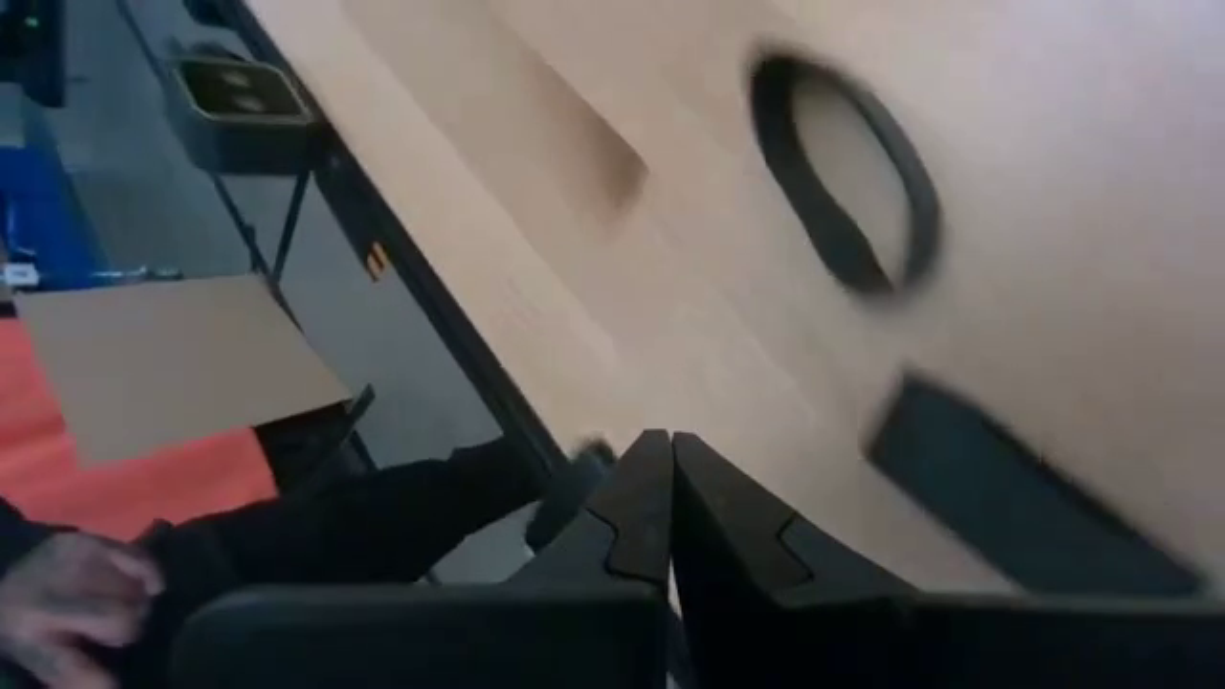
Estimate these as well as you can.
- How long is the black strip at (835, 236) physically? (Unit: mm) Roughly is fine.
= 59
